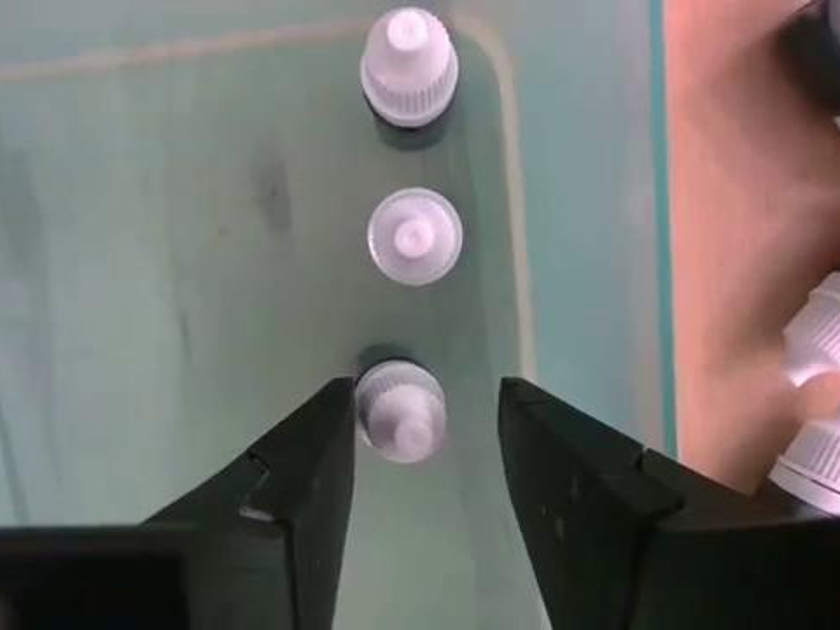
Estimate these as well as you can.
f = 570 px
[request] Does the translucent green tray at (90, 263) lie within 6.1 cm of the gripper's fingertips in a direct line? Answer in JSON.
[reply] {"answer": false}
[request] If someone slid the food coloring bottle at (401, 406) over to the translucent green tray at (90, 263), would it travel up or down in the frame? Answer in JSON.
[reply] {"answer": "up"}
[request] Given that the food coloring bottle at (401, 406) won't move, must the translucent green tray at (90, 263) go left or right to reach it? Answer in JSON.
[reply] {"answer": "right"}
